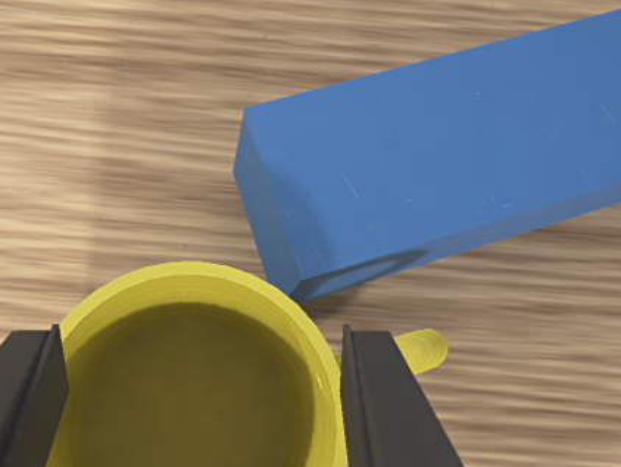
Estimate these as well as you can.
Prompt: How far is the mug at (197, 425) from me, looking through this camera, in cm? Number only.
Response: 24.5

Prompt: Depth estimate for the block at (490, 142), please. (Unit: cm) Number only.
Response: 22.1

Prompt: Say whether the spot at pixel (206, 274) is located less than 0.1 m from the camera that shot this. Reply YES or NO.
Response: NO

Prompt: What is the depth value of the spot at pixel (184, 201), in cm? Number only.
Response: 26.5

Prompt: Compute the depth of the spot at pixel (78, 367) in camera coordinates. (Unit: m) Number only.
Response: 0.206

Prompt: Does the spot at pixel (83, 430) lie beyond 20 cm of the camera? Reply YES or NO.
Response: YES

